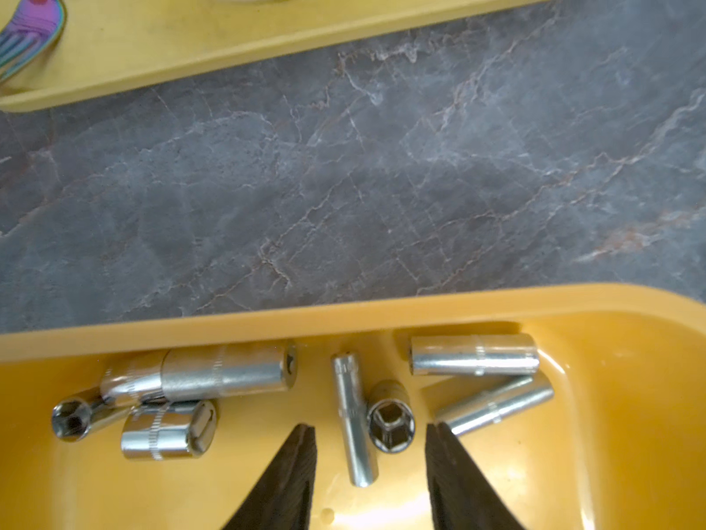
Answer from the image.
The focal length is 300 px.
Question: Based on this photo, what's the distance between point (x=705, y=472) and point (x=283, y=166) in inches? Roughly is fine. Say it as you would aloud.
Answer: seven inches

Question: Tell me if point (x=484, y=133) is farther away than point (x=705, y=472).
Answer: yep

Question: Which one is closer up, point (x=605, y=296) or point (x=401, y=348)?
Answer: point (x=605, y=296)

